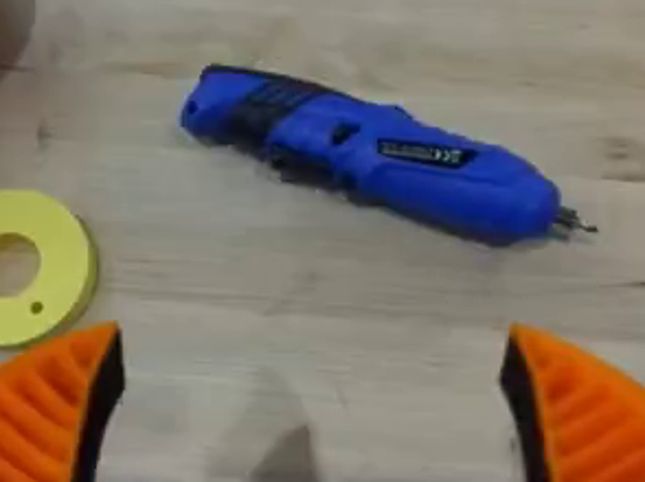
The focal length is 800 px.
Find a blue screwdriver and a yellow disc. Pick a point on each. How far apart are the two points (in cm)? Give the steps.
Blue screwdriver: pixel (374, 147), depth ≈ 41.4 cm
Yellow disc: pixel (9, 264), depth ≈ 44.8 cm
Difference across the image ≈ 20.8 cm
Depth difference = 44.8 - 41.4 = 3.4 cm
Distance = √(difference across the image² + depth difference²) = √(20.8² + 3.4²) = 21.1 cm
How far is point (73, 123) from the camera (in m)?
0.47
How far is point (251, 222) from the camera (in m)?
0.45
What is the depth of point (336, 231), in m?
0.45
